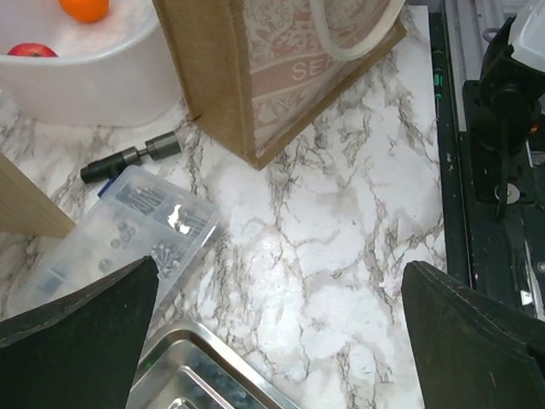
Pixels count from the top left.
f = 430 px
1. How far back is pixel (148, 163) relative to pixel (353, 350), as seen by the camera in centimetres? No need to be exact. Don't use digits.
fifteen centimetres
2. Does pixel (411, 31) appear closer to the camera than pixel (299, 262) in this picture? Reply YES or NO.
NO
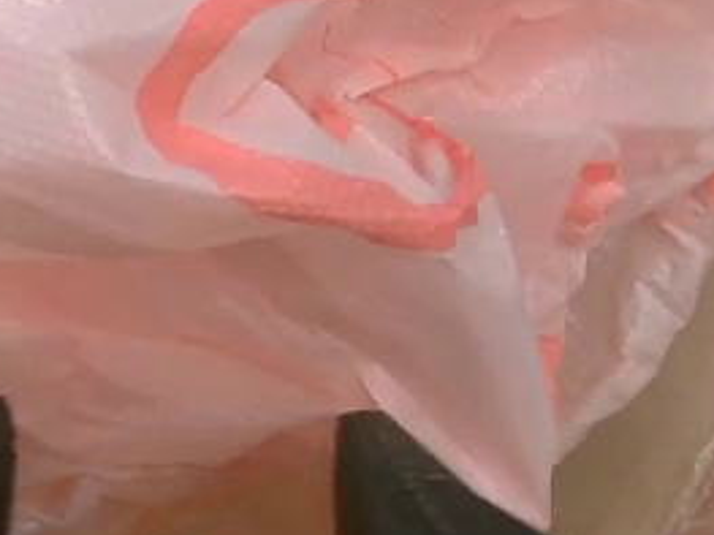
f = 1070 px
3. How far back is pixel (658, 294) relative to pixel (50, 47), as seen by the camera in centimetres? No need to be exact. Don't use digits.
eight centimetres
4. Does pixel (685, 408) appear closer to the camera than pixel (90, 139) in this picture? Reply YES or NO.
NO
